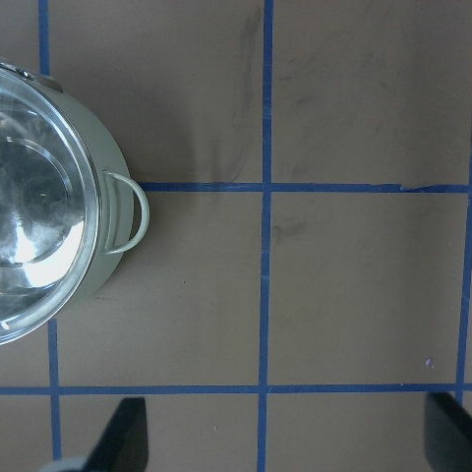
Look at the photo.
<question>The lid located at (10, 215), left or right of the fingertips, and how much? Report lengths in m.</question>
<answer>left 0.220 meters</answer>
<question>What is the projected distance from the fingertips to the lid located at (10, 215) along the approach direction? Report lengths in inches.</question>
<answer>~9.5 inches</answer>
